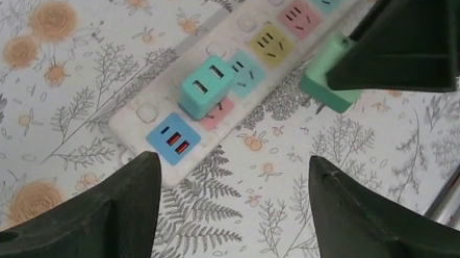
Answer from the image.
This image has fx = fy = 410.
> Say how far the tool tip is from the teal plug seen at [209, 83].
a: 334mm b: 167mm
b
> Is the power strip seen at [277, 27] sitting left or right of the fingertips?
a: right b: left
a
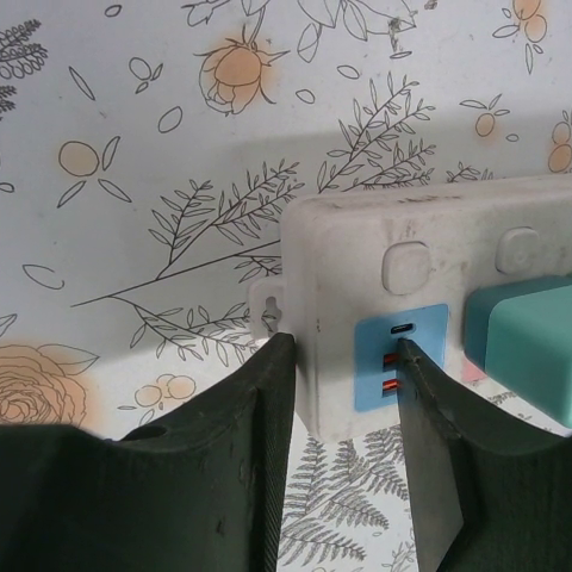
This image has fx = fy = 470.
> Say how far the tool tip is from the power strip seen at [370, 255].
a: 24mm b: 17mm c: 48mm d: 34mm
d
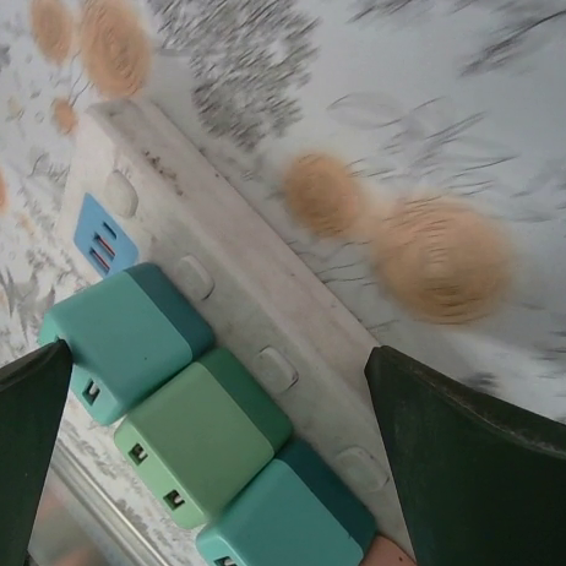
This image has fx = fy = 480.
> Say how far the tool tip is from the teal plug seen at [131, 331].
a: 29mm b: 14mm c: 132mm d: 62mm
a
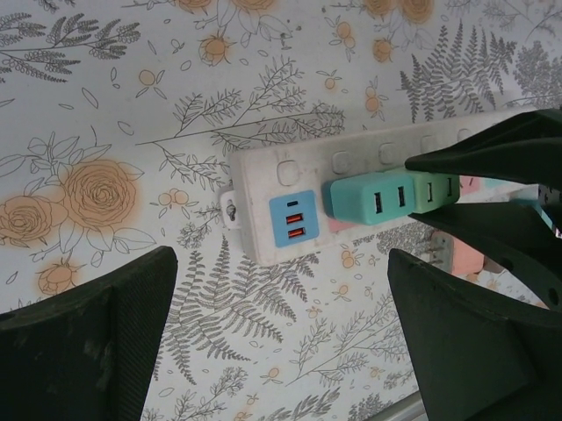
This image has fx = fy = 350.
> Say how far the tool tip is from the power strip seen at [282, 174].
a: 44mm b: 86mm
b
